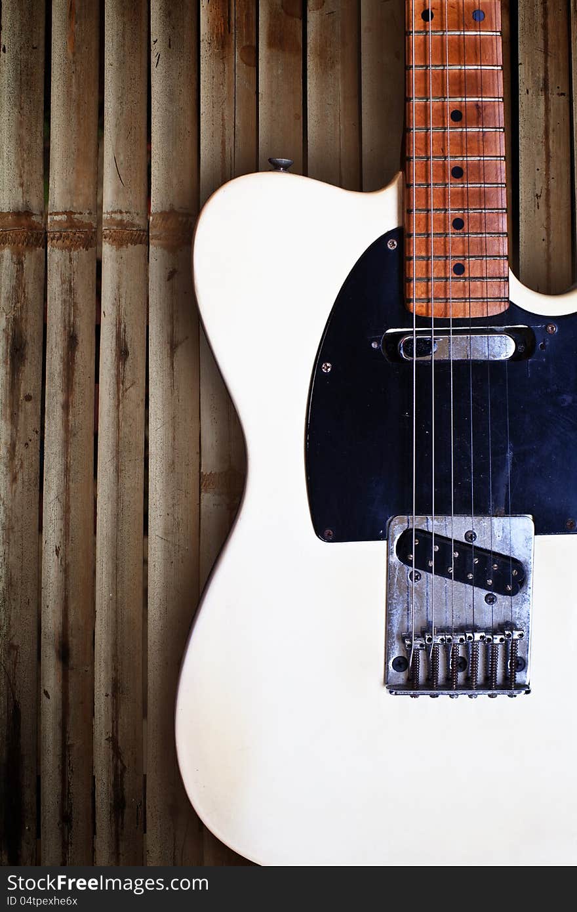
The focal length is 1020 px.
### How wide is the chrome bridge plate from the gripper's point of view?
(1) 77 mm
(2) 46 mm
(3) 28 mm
1

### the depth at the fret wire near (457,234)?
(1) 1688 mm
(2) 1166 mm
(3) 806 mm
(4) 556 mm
4

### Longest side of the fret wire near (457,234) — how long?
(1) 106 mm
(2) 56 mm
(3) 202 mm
2

